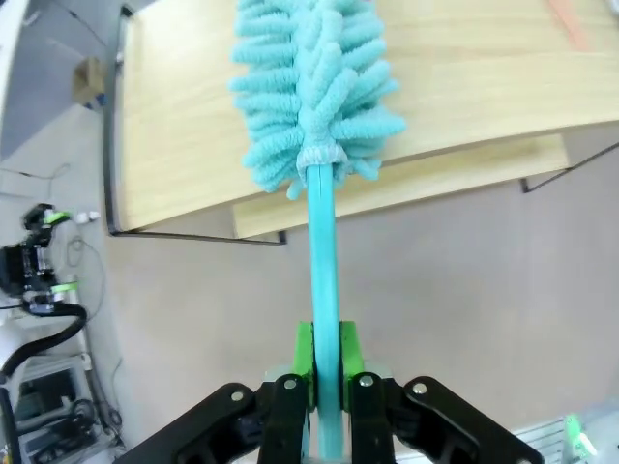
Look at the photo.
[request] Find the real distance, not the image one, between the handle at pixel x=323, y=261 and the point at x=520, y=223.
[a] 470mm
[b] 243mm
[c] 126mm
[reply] a
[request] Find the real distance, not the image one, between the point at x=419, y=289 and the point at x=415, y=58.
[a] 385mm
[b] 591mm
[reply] a
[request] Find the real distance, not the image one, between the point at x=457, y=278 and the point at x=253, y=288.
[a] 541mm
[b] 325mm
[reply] b
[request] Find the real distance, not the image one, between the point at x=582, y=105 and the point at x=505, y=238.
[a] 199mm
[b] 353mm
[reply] b
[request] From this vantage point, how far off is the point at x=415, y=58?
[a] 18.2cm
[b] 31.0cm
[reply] a
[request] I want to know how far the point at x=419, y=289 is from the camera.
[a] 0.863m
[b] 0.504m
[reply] b
